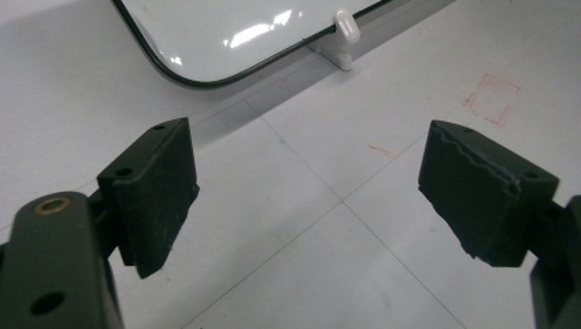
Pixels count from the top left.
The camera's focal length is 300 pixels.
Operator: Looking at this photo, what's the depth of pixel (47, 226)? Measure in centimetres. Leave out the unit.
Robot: 6.1
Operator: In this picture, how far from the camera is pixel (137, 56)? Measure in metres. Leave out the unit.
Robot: 0.217
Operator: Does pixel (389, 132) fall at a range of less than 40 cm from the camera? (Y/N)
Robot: Y
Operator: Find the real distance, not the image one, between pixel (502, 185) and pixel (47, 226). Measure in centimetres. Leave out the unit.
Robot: 10.2
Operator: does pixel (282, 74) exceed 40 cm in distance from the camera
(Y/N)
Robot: N
